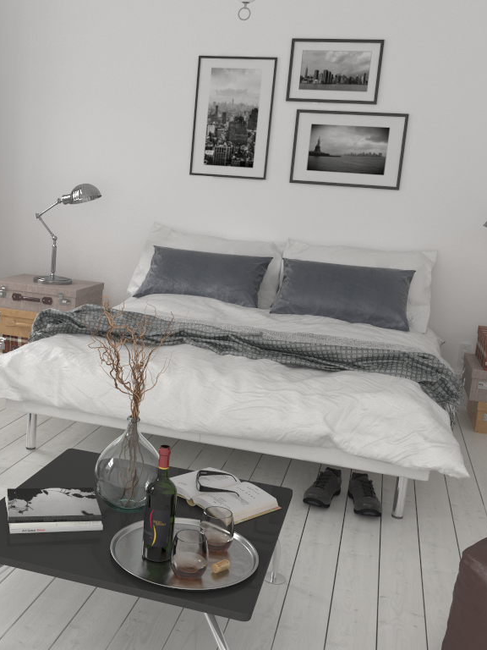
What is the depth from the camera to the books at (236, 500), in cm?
238.2
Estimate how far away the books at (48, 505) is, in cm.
216.5
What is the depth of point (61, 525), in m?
2.156
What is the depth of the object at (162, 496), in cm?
195.4
